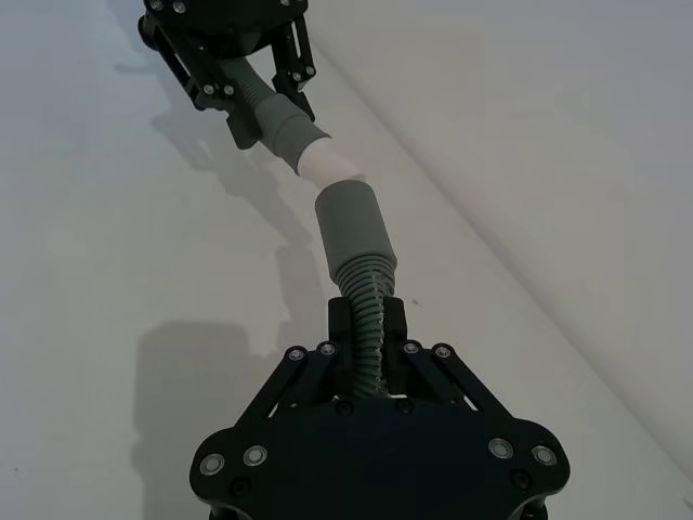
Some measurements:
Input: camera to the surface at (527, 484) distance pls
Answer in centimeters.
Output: 10.1 cm
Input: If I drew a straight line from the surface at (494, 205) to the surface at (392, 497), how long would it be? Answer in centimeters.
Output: 51.2 cm
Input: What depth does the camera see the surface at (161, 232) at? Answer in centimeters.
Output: 28.9 cm
